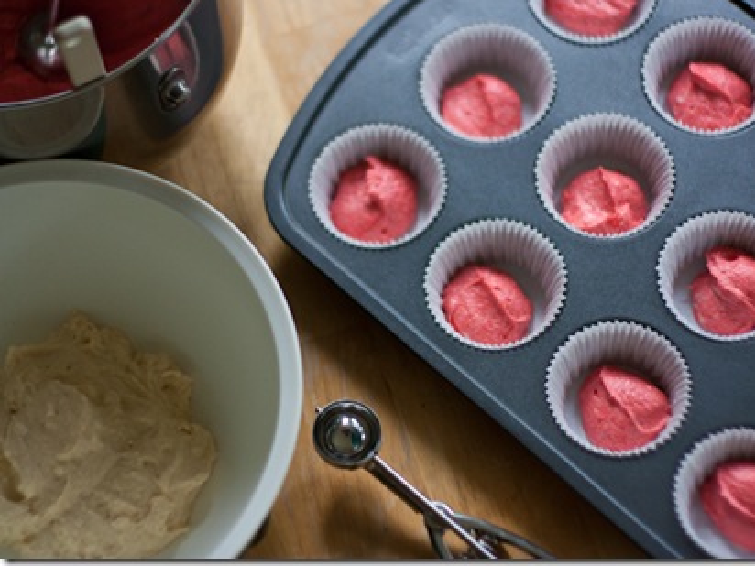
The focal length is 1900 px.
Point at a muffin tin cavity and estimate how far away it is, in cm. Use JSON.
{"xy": [623, 356], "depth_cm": 94.9}
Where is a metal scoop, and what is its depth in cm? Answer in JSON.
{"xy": [361, 447], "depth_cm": 89.5}
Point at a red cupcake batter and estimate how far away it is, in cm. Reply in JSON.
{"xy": [752, 504], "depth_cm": 90.8}
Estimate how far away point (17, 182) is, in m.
0.900
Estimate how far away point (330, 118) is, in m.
0.993
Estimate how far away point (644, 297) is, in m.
0.941
